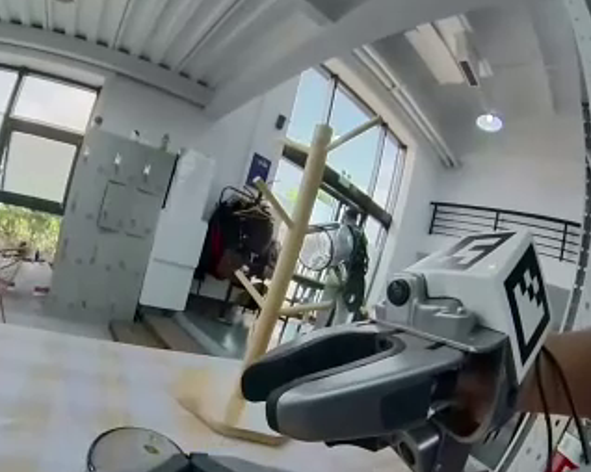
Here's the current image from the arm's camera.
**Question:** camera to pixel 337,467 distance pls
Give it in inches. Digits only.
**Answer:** 10

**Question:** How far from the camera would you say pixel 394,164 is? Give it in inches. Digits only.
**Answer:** 271

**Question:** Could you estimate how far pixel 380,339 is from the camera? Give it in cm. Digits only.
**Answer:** 18

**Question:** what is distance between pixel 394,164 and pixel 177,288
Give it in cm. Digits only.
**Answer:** 585

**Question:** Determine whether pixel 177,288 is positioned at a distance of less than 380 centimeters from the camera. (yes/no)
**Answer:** Yes.

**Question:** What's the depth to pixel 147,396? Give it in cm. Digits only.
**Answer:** 22

